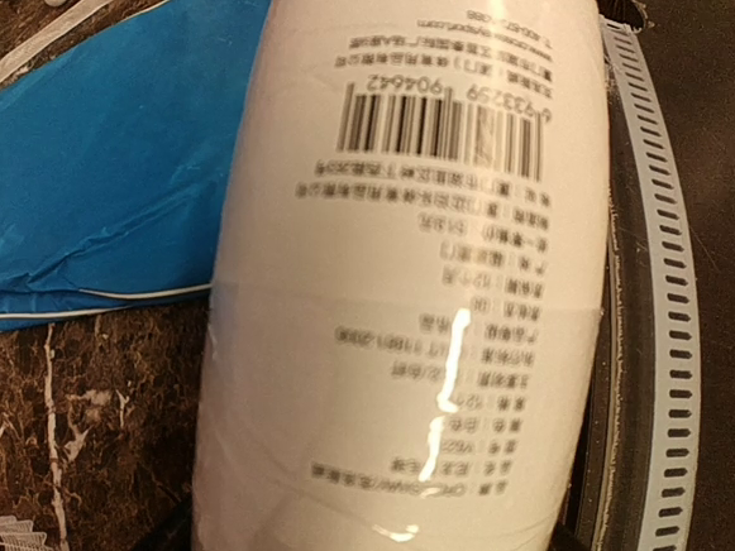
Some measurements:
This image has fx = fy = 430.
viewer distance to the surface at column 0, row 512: 15.2 centimeters.
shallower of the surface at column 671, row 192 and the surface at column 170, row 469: The surface at column 170, row 469.
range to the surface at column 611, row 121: 24.9 centimeters.
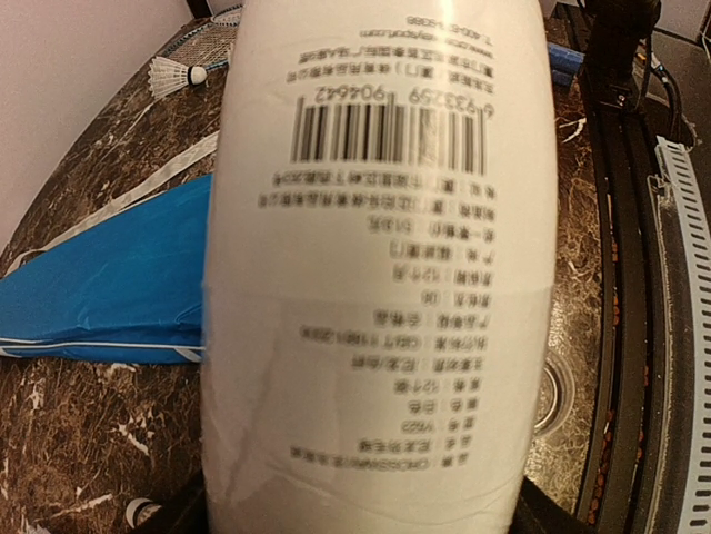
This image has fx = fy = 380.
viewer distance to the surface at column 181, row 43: 57.5 centimeters.
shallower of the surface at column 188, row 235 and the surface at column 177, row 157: The surface at column 188, row 235.
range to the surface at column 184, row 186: 33.0 centimeters.
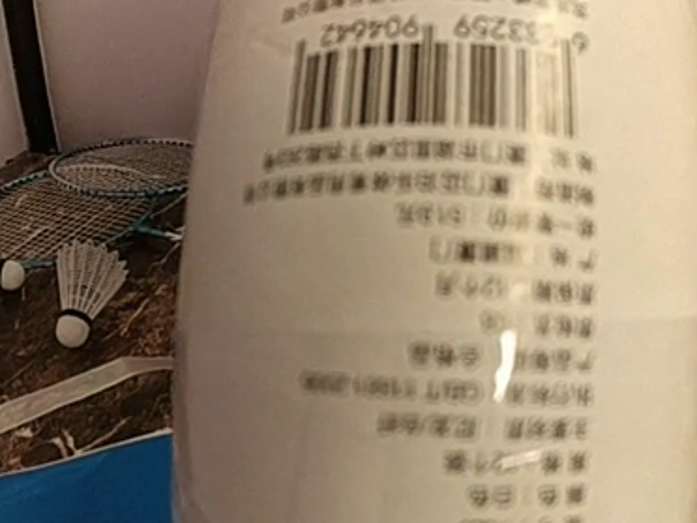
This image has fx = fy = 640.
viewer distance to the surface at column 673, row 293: 5.0 centimeters.
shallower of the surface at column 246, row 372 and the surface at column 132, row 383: The surface at column 246, row 372.
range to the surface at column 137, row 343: 47.3 centimeters.
